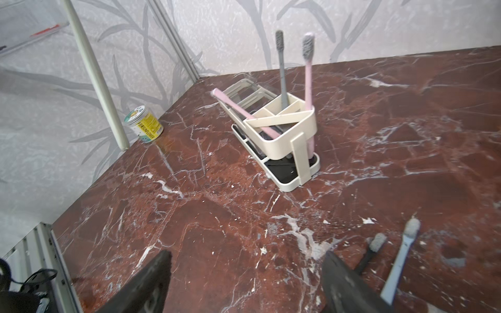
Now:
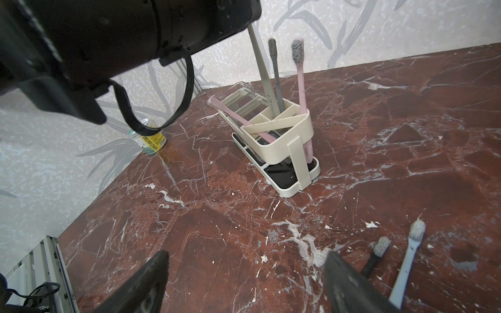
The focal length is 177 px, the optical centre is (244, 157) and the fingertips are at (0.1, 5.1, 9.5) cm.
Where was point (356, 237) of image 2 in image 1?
[353, 232]
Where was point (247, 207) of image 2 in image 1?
[247, 200]
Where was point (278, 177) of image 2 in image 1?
[278, 171]
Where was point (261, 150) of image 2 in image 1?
[264, 145]
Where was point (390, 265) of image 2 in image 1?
[384, 260]
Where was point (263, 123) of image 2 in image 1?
[267, 118]
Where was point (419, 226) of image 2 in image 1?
[414, 223]
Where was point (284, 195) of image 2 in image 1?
[284, 189]
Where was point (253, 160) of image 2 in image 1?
[253, 153]
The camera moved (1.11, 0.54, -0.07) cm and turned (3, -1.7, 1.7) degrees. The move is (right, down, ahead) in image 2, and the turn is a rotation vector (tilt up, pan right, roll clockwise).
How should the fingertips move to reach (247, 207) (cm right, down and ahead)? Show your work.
In image 1: (247, 200)
Lens distortion: small
Without the rotation = (247, 200) rotated by (-3, 1.7, -1.7) degrees = (254, 210)
Parallax in x = 254 - 247 = 7 px, too small to triangulate
Depth: about 31.1 cm
Right of the camera: about 0.6 cm
Down from the camera: about 8.2 cm
From the fingertips = (right, down, depth) - fingertips = (0.6, 8.2, 31.1) - (0.1, 5.1, 9.5) = (0.5, 3.1, 21.6) cm
If I closed now, would that point be between the fingertips? no
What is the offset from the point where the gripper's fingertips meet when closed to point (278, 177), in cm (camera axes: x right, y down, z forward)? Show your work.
In image 1: (278, 171)
Lens distortion: small
Without the rotation = (278, 171) rotated by (-3, 1.7, -1.7) degrees = (284, 179)
Parallax in x = 284 - 278 = 6 px, too small to triangulate
Depth: about 30.7 cm
Right of the camera: about 6.0 cm
Down from the camera: about 3.2 cm
From the fingertips = (right, down, depth) - fingertips = (6.0, 3.2, 30.7) - (0.1, 5.1, 9.5) = (5.9, -1.9, 21.2) cm
If I closed now, would that point be between the fingertips? no
